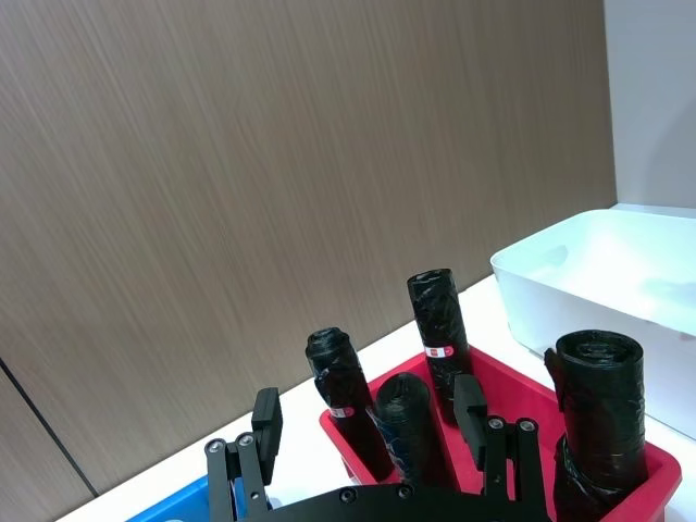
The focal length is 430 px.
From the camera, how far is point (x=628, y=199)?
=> About 833 mm
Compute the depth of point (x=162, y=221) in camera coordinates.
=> About 496 mm
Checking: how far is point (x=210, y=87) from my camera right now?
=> About 493 mm
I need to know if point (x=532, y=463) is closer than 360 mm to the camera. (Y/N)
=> Y
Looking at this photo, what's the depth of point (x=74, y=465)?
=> About 502 mm
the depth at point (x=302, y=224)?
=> About 573 mm
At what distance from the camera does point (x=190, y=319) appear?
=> About 530 mm
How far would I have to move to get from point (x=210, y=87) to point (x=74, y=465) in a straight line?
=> About 473 mm
